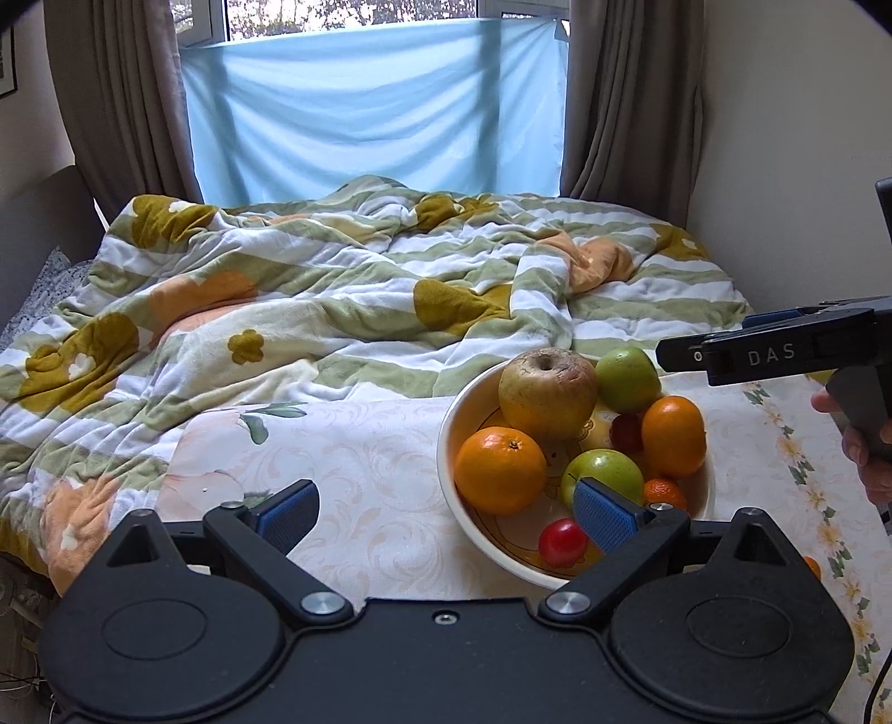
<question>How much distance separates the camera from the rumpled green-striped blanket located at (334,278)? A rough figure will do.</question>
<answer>About 78 cm.</answer>
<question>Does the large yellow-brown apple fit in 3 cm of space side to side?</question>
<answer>No.</answer>
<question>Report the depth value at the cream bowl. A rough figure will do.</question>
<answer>About 27 cm.</answer>
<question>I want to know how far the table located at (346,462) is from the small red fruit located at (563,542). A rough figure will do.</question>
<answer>About 17 cm.</answer>
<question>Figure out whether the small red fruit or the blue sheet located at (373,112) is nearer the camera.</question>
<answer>The small red fruit.</answer>
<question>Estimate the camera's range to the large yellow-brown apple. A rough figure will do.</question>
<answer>About 27 cm.</answer>
